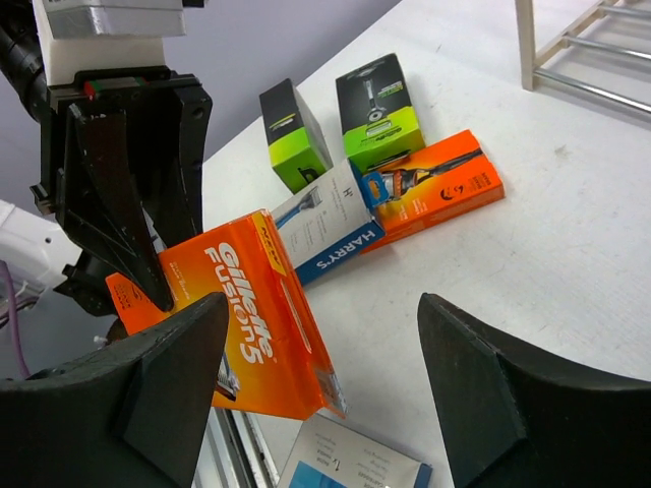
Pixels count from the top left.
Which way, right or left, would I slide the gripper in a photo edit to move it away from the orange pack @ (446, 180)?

Left

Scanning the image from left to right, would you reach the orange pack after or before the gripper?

After

